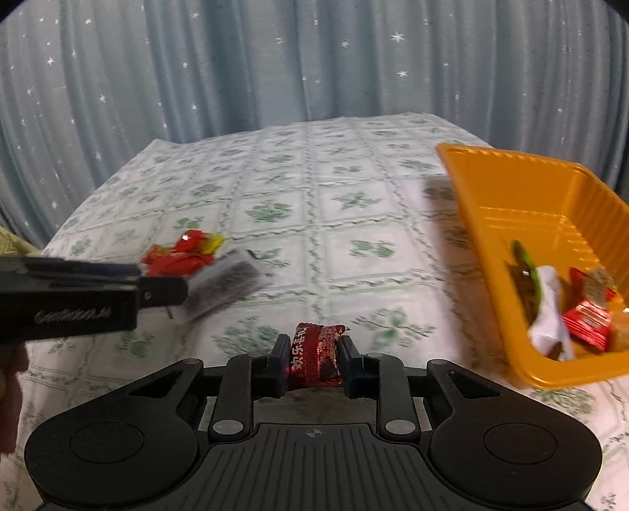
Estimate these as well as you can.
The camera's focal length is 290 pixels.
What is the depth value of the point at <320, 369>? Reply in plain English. The depth is 12.6 centimeters.
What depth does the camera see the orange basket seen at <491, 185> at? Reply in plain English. Maybe 27.1 centimeters.
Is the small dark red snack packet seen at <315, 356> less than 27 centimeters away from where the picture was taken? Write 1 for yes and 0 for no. 1
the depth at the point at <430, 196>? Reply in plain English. Somewhere near 31.3 centimeters.
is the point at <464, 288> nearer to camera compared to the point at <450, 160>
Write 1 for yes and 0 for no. 1
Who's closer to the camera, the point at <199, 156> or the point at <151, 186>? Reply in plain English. Pretty sure it's the point at <151, 186>.
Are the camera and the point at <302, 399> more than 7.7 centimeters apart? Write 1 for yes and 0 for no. 1
